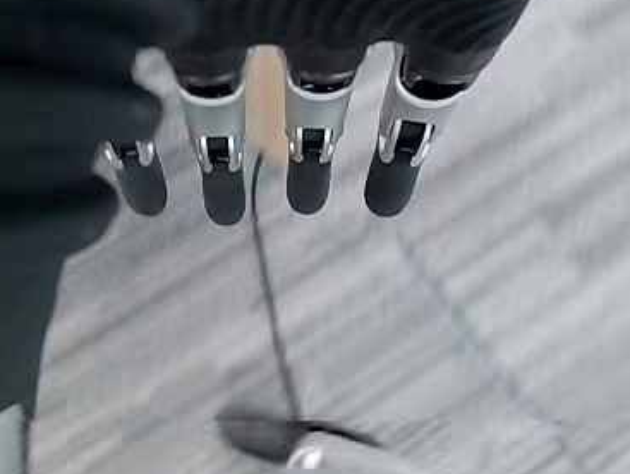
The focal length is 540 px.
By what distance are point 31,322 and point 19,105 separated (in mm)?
28

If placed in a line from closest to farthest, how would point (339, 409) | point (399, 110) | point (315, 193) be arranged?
point (399, 110) → point (315, 193) → point (339, 409)

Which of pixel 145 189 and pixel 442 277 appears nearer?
pixel 145 189

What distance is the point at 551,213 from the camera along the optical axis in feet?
2.213

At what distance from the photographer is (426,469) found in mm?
564

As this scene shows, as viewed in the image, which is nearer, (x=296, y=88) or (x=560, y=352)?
(x=296, y=88)

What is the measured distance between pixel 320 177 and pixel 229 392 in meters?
0.401

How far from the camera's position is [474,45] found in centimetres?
11.7

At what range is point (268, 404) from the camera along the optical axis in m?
0.560

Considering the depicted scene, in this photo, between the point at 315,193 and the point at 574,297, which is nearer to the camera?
the point at 315,193

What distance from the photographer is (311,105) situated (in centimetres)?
17.5

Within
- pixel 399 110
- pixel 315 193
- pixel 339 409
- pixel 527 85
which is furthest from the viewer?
pixel 527 85

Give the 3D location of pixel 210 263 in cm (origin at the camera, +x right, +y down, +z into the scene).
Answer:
(-11.7, 2.8, 60.1)

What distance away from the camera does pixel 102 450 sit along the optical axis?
1.691 feet

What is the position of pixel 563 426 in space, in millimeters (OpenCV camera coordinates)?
(256, 200, 603)

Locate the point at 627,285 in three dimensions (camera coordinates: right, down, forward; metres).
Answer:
(0.330, 0.058, 0.662)

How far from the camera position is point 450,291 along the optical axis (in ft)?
2.064

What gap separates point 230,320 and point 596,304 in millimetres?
393

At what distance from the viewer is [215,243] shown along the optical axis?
0.610 m

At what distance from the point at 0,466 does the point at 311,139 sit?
5.99 inches

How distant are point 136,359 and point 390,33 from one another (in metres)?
0.518

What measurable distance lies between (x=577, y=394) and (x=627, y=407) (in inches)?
2.07

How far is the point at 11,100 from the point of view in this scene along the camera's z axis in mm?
49
